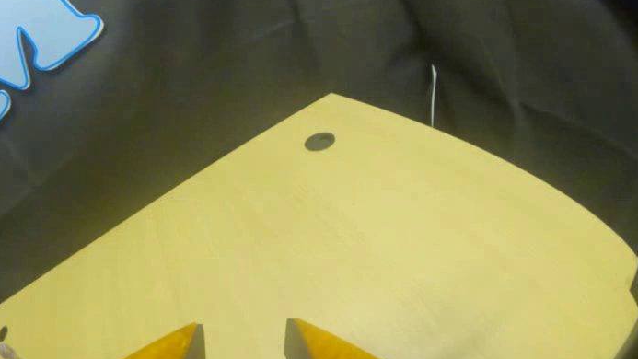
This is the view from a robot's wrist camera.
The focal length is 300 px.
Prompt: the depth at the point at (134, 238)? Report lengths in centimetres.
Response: Somewhere near 44 centimetres.

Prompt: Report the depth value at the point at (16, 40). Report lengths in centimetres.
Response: 25 centimetres or so.

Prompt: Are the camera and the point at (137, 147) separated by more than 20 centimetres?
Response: Yes.

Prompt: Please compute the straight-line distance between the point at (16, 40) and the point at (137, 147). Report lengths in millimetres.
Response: Roughly 333 millimetres in a straight line.

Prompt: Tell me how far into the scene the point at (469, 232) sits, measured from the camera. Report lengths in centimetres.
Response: Maybe 28 centimetres.

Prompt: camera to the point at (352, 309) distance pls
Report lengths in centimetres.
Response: It's 25 centimetres away.

